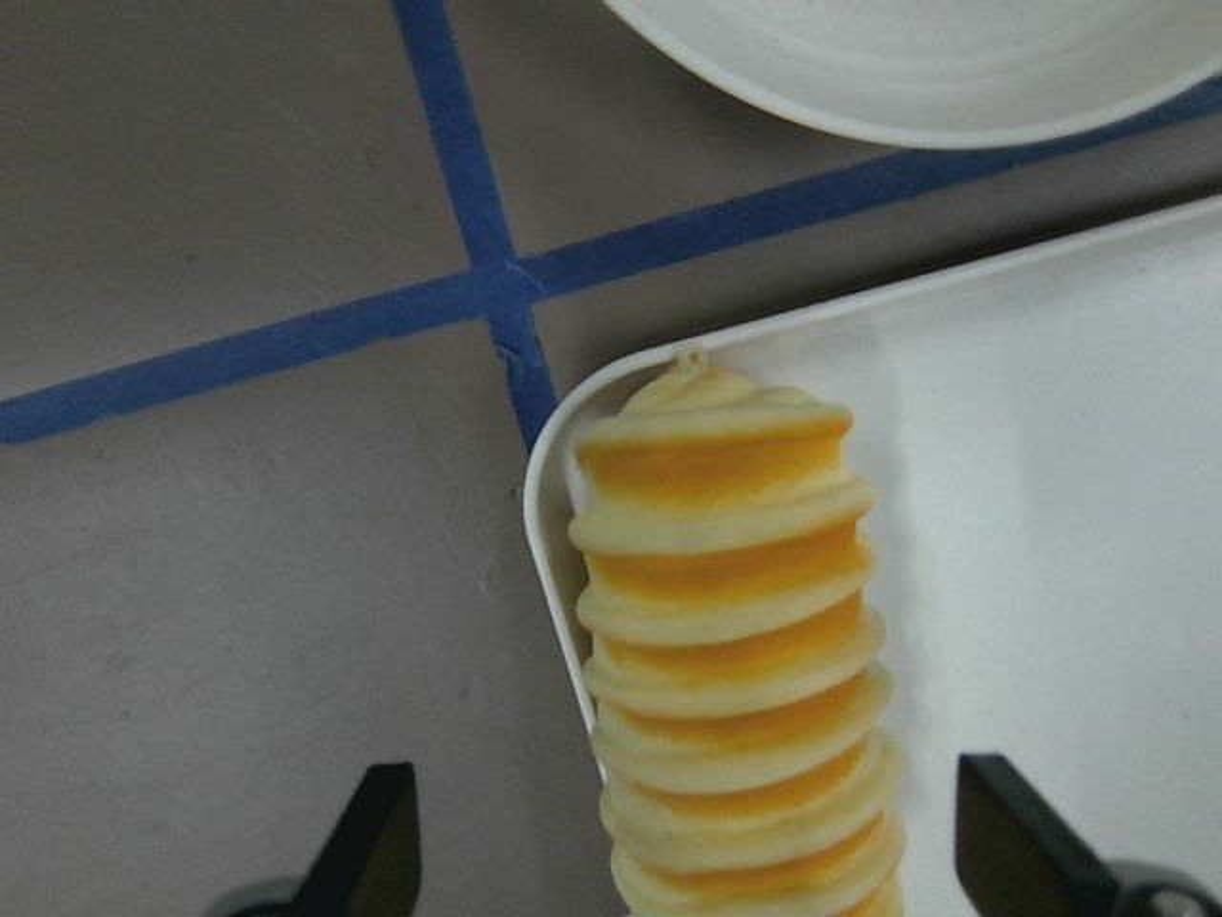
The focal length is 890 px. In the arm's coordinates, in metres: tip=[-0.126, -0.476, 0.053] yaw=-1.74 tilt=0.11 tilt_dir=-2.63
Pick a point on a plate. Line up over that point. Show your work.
Plate: at (884, 71)
Spot straight below the gripper: (669, 737)
Error right in the image ~ 0.049 m
Error up in the image ~ 0.128 m
Image right, in the arm's axes = (cos(yaw), sin(yaw)) = (cos(-1.74), sin(-1.74)) = (-0.168, -0.986)
Image up, in the arm's axes = (-sin(yaw), cos(yaw)) = (0.986, -0.168)
Move = error right * image right + error up * image up = 0.049 * (-0.168, -0.986) + 0.128 * (0.986, -0.168) = (0.118, -0.070) m
Target = tip + move = (-0.126, -0.476) + (0.118, -0.070) = (-0.008, -0.546) m
Length of the move = sqrt(0.118**2 + (-0.070)**2) = 0.137 m
Lined up before the move (within 0.02 m)? 0.137 >= 0.02, so no
